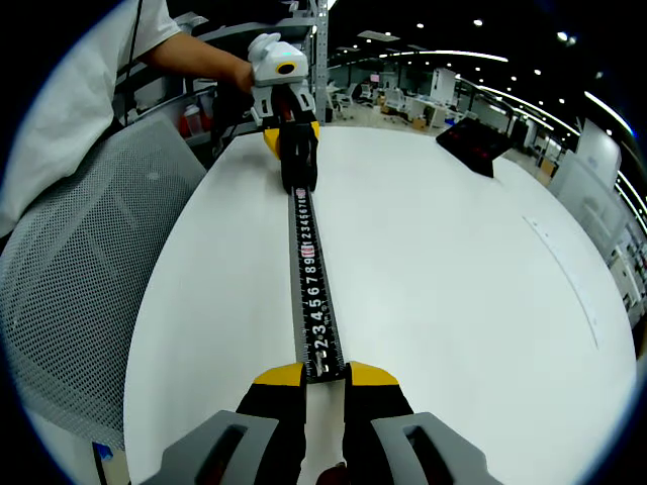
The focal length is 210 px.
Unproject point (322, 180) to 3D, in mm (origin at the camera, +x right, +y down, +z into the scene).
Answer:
(-5, -109, 291)

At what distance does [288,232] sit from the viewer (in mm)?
214

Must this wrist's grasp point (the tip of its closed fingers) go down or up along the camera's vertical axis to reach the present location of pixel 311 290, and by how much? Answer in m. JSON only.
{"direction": "up", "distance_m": 0.036}

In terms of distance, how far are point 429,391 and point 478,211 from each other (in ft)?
0.881

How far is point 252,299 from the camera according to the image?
161 mm

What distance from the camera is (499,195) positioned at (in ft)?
1.009

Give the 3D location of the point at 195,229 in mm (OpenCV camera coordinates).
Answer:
(-156, -32, 220)

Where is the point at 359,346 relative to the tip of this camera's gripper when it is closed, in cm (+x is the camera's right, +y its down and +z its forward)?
(1.9, 0.0, 1.4)

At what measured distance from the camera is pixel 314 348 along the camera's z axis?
12.3 centimetres

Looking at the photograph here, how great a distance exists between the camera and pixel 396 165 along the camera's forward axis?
1.118ft

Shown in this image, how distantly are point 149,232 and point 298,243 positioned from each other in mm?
218

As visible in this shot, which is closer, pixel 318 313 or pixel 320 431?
pixel 320 431

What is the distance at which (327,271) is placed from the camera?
18.3 centimetres

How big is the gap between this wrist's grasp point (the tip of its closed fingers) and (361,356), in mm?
23

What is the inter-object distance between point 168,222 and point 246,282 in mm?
202

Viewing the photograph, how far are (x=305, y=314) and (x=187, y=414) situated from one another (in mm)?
118

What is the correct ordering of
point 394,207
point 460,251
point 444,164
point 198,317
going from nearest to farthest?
point 198,317 → point 460,251 → point 394,207 → point 444,164

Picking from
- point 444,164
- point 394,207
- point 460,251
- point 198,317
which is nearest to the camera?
point 198,317

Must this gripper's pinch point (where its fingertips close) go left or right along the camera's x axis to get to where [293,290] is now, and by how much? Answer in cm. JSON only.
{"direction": "left", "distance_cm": 3.0}

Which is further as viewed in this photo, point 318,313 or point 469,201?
point 469,201

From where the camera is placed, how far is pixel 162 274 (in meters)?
0.172

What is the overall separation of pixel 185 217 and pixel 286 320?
209mm

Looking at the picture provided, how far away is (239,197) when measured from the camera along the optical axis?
0.267 metres

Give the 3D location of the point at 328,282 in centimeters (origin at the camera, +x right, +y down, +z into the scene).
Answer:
(0.1, 2.0, 16.7)

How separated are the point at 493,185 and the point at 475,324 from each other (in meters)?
0.370

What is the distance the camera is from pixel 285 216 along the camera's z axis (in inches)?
9.23

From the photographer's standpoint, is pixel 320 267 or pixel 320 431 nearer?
pixel 320 431
